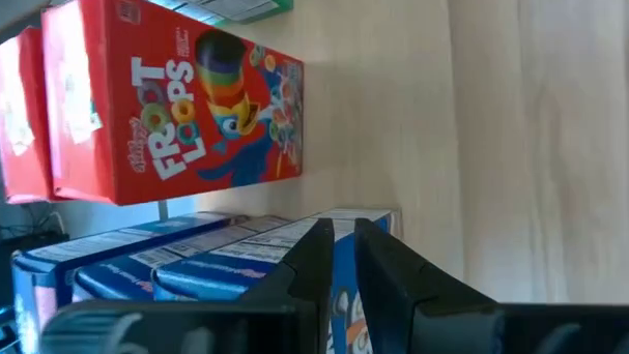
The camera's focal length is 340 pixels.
### The red box at (x=180, y=112) or the surface at (x=325, y=99): which one is nearer the camera?
The red box at (x=180, y=112).

### hey which is further back, the surface at (x=182, y=120) or the surface at (x=285, y=4)
The surface at (x=285, y=4).

### Who's farther from the camera here, the surface at (x=387, y=307) or the surface at (x=394, y=56)?
The surface at (x=394, y=56).

### Checking: how far is the surface at (x=394, y=56) from the red box at (x=180, y=112)?
4.5 in.

### Would the surface at (x=251, y=198) be farther from the viewpoint than the surface at (x=379, y=152)?
Yes.

### Please compute the straight-line distance between the surface at (x=325, y=99) and the surface at (x=251, y=198).
3.5 in.

